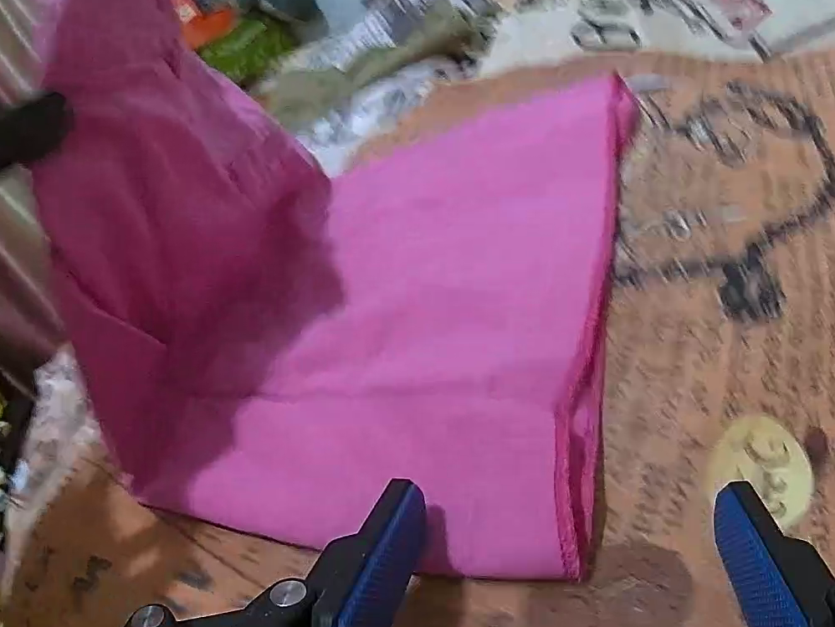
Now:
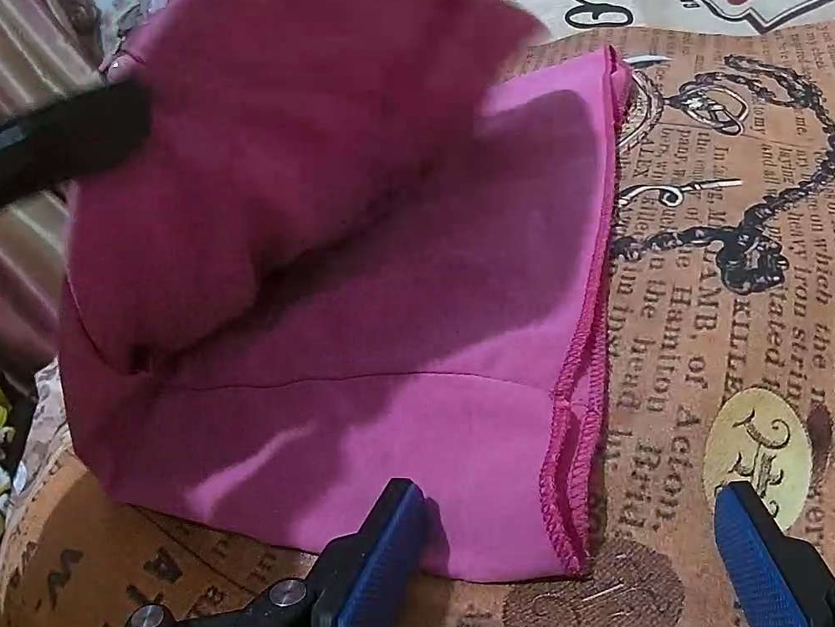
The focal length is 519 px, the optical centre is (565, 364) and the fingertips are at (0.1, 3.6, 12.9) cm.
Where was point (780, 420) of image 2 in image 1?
[777, 442]
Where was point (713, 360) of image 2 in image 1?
[715, 388]
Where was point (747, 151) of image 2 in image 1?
[749, 182]
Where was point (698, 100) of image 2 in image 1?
[702, 128]
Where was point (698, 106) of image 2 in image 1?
[702, 136]
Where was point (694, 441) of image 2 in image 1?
[696, 461]
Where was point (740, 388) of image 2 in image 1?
[740, 415]
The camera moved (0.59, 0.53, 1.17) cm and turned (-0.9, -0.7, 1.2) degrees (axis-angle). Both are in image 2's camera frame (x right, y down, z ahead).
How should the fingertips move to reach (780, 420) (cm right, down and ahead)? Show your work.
Match in image 1: (777, 442)
Lens distortion: too large to triangulate
Depth ~ 13.4 cm
Right of the camera ~ 5.9 cm
Down from the camera ~ 1.6 cm
Offset = (right, down, depth) - fingertips = (5.9, 1.6, 13.4) - (0.1, 3.6, 12.9) = (5.8, -2.0, 0.5) cm
Would the fingertips close on that exact spot? no
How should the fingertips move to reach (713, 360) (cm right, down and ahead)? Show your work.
Match in image 1: (715, 388)
Lens distortion: small
With the camera's turn undone = (715, 388) rotated by (0.9, 0.7, -1.2) degrees = (722, 377)
Disparity in y = 377 - 360 = 17 px
Pixels from centre = 377 - 364 = 13 px
Depth = (focal length * move down - pixels from centre * move ahead) / disparity = (519 * 0.53 - 13 * 1.17) / 17 = (275.07 - 15.21) / 17 = 259.86 / 17 = 15.3 cm
Right of the camera = (x - centre x) * depth / focal length = (713 - 565) * 15.3 / 519 = 4.4 cm
Down from the camera = (y - centre y) * depth / focal length = (360 - 364) * 15.3 / 519 = -0.1 cm
Offset = (right, down, depth) - fingertips = (4.4, -0.1, 15.3) - (0.1, 3.6, 12.9) = (4.3, -3.7, 2.4) cm
Would the fingertips close on that exact spot? no
